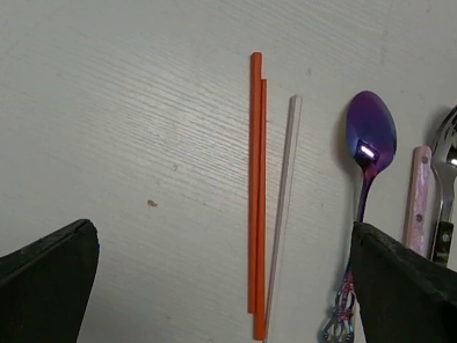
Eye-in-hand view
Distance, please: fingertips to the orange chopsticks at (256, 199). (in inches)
7.1 in

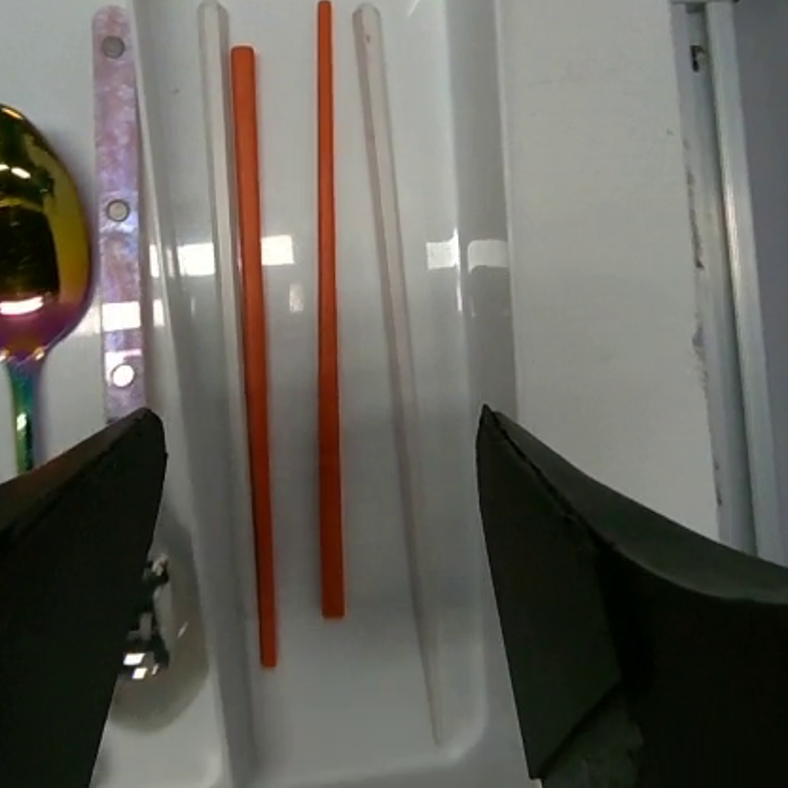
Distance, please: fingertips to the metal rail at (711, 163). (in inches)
8.1 in

